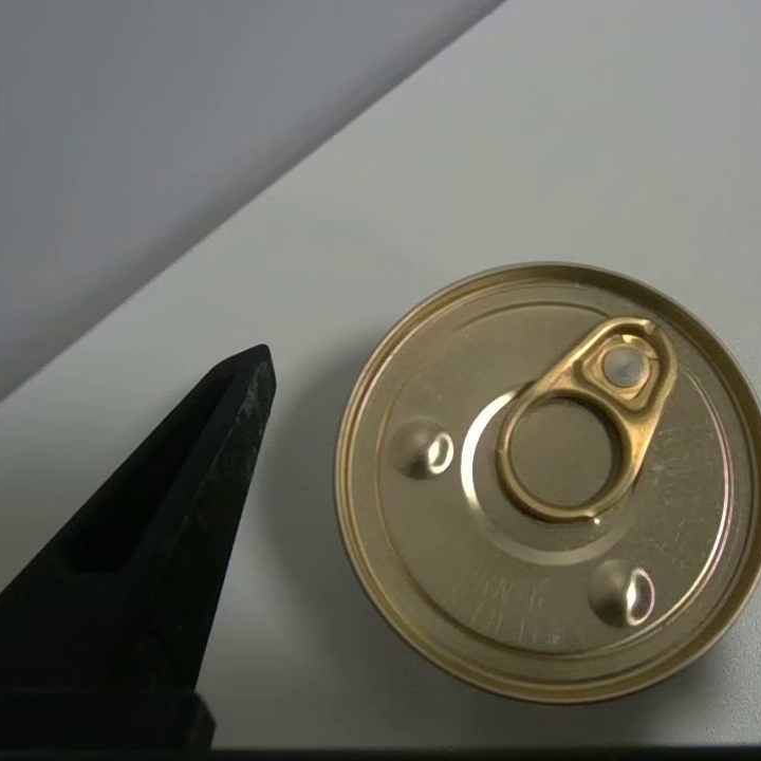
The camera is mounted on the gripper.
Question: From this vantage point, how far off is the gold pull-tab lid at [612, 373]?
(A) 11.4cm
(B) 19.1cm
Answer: (A) 11.4cm

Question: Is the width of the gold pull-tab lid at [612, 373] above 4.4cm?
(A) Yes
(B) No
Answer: (B) No

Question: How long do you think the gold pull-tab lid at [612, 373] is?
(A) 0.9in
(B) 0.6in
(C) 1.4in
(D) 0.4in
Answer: (C) 1.4in

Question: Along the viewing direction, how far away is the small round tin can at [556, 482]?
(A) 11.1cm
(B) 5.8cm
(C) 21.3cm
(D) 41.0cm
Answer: (A) 11.1cm

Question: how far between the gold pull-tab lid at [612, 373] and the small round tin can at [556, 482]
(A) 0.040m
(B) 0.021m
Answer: (B) 0.021m

